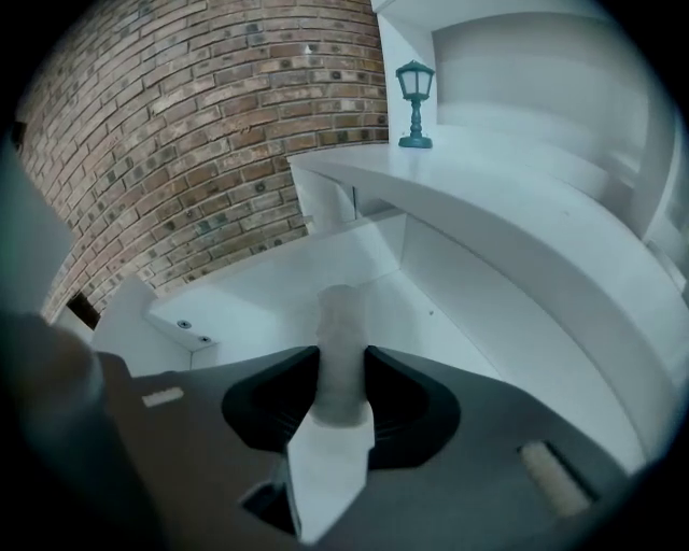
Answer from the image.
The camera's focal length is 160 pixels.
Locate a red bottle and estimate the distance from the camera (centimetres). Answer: Not in view.
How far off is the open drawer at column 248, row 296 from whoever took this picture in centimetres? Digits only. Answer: 14.3
